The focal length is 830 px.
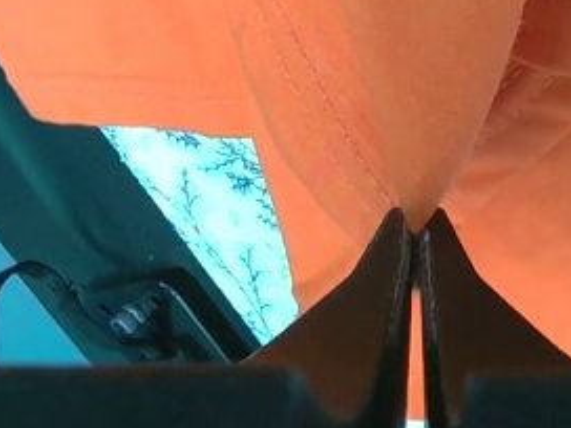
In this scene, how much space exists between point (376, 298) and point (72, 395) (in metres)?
0.07

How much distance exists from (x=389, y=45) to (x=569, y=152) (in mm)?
69

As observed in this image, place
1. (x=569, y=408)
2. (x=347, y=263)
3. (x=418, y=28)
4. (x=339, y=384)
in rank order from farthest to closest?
(x=347, y=263), (x=418, y=28), (x=339, y=384), (x=569, y=408)

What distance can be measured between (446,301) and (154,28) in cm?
16.0

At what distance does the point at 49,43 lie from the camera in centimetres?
26.9

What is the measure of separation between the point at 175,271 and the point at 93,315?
76 millimetres

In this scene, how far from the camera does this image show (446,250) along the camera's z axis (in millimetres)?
118

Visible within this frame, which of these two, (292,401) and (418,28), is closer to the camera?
(292,401)

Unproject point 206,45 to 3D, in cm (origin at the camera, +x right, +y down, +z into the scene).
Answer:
(-2.1, -4.5, 22.4)

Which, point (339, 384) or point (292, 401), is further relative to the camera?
point (339, 384)

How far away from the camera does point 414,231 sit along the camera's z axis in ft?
0.43

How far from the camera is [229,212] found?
27.3 centimetres

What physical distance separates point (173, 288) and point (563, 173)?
0.18 metres

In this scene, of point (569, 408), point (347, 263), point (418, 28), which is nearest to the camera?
point (569, 408)

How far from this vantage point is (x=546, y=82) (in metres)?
0.16

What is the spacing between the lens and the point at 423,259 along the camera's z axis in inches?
4.58

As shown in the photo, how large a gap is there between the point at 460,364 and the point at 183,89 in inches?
6.89

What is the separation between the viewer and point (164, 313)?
0.34m

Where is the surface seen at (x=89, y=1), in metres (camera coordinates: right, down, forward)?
(-0.056, -0.062, 0.245)

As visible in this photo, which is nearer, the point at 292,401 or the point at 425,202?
the point at 292,401

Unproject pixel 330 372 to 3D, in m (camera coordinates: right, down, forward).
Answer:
(0.004, 0.015, 0.080)

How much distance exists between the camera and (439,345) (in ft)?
0.28

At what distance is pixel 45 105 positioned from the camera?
11.29 inches
